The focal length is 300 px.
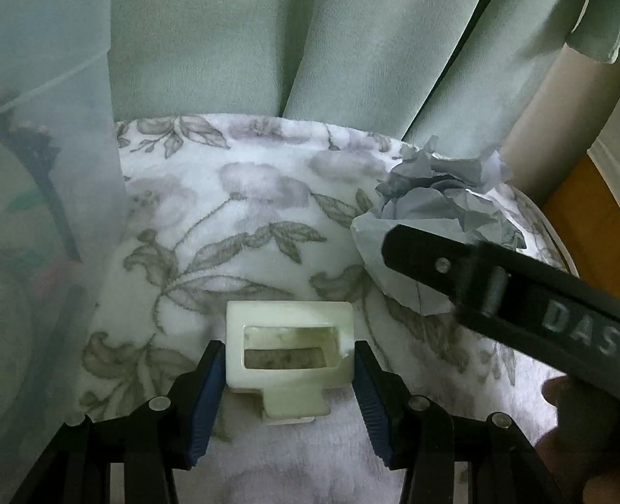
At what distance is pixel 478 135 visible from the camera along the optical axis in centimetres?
24.3

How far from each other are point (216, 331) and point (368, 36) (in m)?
0.202

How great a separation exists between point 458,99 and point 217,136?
7.88 inches

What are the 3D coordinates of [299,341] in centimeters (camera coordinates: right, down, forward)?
(-0.4, 3.7, 11.9)

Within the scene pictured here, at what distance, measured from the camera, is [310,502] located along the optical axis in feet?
0.284

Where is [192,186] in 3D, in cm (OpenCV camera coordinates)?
(-7.5, -4.3, 17.6)

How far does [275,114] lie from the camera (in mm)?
217

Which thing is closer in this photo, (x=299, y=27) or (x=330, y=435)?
(x=330, y=435)

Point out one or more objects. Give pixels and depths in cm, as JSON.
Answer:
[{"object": "small cream plastic clip", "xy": [290, 351], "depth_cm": 12.5}]

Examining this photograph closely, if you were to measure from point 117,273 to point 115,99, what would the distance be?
0.502 feet

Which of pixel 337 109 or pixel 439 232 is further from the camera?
pixel 337 109

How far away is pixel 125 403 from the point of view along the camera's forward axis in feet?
0.309

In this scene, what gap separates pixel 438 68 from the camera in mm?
176

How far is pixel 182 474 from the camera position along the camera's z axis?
8.3cm

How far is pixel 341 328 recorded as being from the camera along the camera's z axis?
11.3 centimetres

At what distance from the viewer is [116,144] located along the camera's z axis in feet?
0.392

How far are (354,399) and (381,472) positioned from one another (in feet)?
0.123

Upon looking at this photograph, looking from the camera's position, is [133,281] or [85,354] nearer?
[85,354]
